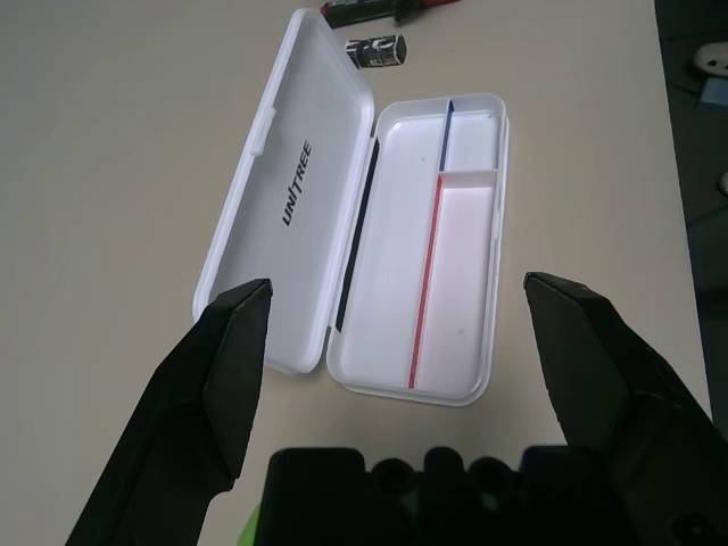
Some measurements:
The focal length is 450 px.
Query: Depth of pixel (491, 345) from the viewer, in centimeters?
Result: Around 23.5 centimeters.
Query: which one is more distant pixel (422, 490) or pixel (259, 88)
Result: Pixel (259, 88).
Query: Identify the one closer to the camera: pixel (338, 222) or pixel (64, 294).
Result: Pixel (338, 222).
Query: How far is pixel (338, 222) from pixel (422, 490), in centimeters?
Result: Around 22.9 centimeters.
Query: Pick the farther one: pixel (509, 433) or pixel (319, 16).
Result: Pixel (319, 16).
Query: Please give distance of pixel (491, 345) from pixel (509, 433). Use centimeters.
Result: Around 4.5 centimeters.
